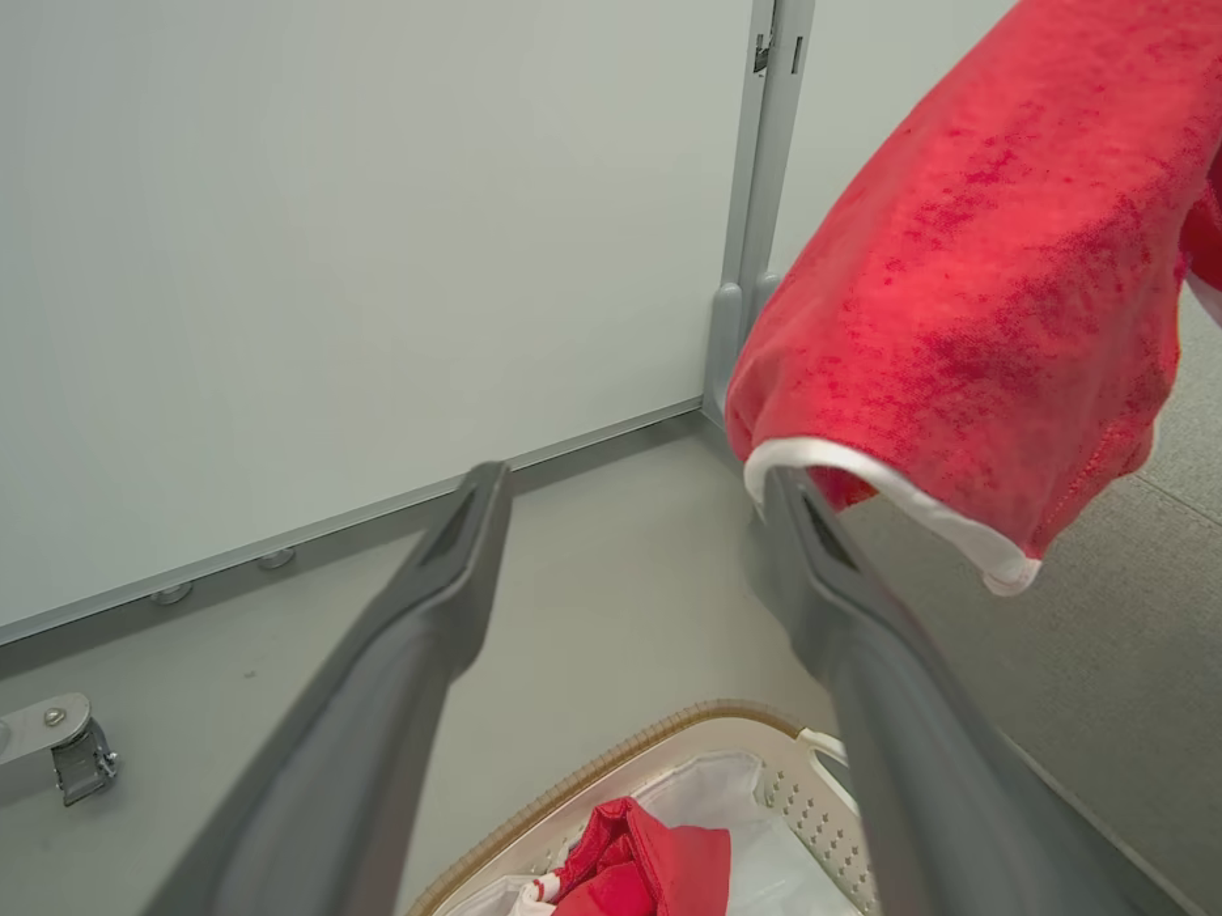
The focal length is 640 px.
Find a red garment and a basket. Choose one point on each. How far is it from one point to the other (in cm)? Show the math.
Red garment: at (644, 874), depth ≈ 35.0 cm
Basket: at (725, 724), depth ≈ 43.1 cm
Offset in the image plane ≈ 7.7 cm
Depth offset = 43.1 - 35.0 = 8.1 cm
Straight-line distance = √(offset in the image plane² + depth offset²) = √(7.7² + 8.1²) = 11.2 cm
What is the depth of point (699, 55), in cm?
60.6
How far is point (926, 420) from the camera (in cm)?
12.7
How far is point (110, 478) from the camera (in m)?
0.520
